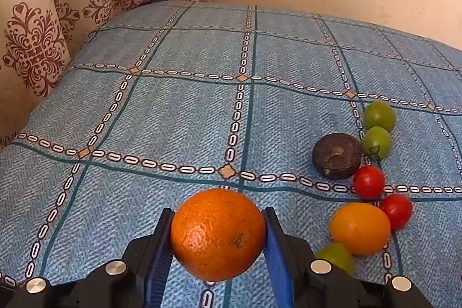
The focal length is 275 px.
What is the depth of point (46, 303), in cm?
5.5
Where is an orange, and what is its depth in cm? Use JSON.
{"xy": [218, 234], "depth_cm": 9.3}
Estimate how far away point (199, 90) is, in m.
0.29
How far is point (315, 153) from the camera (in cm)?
21.5
